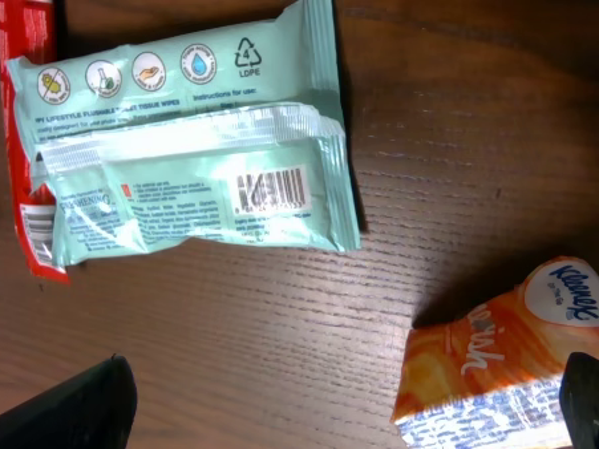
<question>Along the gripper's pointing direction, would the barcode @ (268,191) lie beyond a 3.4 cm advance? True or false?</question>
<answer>True</answer>
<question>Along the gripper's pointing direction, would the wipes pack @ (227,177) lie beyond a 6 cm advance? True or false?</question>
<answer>True</answer>
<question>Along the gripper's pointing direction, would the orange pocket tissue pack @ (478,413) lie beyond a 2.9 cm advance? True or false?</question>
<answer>False</answer>
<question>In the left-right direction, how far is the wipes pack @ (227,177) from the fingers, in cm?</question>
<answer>Left by 4.0 cm</answer>
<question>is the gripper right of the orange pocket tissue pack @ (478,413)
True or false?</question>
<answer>False</answer>
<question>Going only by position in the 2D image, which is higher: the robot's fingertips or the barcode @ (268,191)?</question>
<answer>The barcode @ (268,191)</answer>
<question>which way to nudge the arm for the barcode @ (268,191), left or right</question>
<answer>Left</answer>
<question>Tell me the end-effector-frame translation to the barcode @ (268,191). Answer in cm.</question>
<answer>Left by 2.6 cm, up by 2.2 cm and forward by 7.4 cm</answer>
